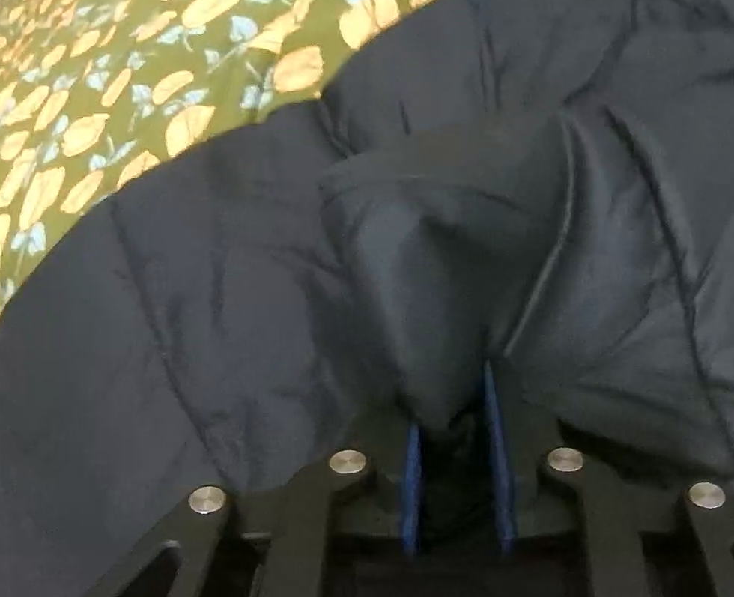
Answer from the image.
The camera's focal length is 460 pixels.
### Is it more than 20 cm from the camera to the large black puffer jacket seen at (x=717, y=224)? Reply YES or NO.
NO

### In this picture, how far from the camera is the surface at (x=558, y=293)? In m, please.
It's about 0.113 m away.

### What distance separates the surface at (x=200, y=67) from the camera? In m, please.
Approximately 0.238 m.

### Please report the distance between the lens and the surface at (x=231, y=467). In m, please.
The surface at (x=231, y=467) sits about 0.129 m away.

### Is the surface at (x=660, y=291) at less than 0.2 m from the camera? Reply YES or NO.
YES

